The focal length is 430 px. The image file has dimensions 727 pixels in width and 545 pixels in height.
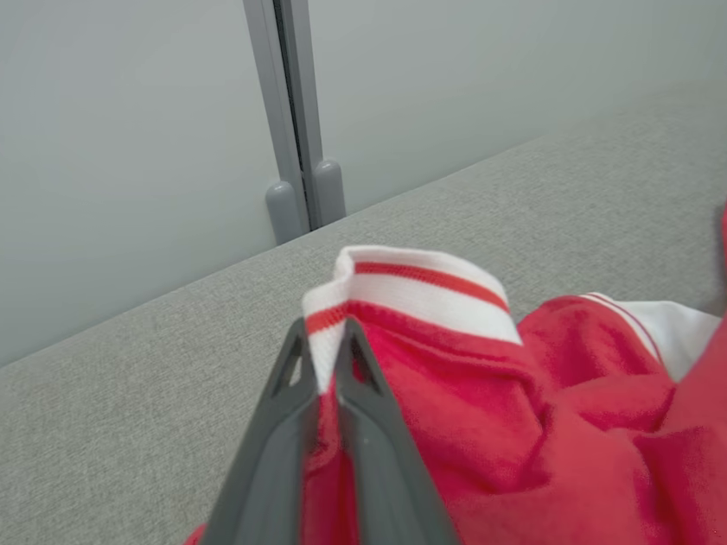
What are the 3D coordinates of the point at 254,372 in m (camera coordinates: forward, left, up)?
(0.211, 0.054, -0.050)

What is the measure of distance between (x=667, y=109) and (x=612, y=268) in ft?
0.933

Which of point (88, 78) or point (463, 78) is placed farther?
point (463, 78)

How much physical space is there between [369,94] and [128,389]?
44.6 cm

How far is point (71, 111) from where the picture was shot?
0.368 meters

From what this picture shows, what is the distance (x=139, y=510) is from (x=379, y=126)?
0.510 metres

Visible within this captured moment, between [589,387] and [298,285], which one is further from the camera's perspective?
[298,285]

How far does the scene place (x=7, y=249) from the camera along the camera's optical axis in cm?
40.9

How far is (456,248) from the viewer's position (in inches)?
10.94

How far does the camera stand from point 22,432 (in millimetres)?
194

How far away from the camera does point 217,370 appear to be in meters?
0.214

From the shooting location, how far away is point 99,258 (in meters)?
0.470

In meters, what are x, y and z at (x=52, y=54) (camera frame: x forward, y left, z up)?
(0.335, 0.261, 0.183)

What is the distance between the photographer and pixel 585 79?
70.8 centimetres

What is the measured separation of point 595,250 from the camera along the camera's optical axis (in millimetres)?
266

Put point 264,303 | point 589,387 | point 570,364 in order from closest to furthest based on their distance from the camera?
point 589,387 → point 570,364 → point 264,303

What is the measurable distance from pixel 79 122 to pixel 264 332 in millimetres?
307

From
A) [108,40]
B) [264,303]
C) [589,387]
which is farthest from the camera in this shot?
[108,40]

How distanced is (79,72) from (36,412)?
30.1 cm

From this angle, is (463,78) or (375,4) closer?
(375,4)

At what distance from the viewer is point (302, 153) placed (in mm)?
558

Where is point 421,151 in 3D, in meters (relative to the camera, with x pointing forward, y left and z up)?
(0.635, -0.084, 0.177)

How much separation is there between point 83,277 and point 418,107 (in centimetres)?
47.0
